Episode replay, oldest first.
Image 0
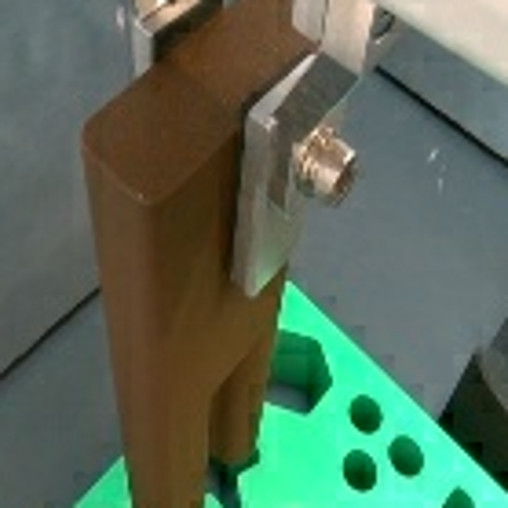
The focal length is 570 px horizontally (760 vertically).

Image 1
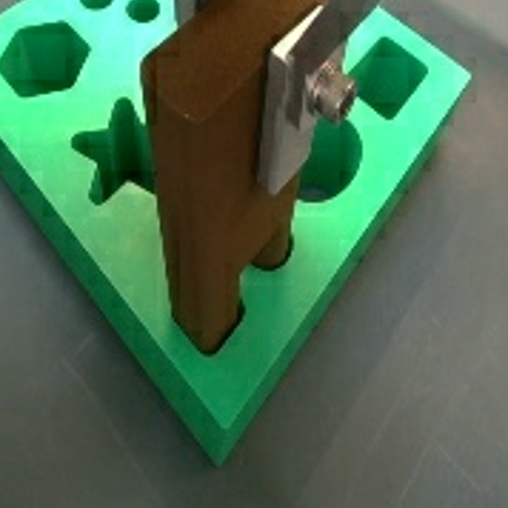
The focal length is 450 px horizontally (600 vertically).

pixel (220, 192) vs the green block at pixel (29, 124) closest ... pixel (220, 192)
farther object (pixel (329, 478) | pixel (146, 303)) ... pixel (329, 478)
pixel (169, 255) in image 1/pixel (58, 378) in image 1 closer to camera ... pixel (169, 255) in image 1
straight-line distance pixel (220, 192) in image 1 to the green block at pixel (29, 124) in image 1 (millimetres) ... 148
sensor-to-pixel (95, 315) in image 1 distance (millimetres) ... 242
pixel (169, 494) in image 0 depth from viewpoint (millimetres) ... 184
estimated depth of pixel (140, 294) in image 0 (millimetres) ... 123
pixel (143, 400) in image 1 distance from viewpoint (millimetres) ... 227
